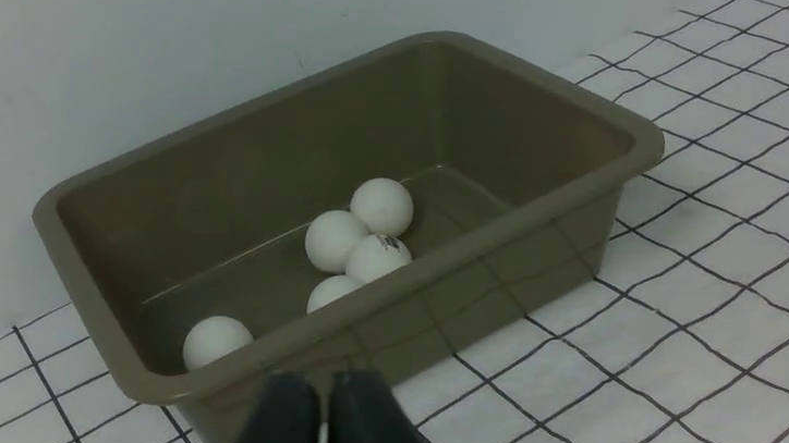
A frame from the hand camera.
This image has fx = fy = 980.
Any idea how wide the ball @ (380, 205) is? ~0.039 metres
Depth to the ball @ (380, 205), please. ~0.596 metres
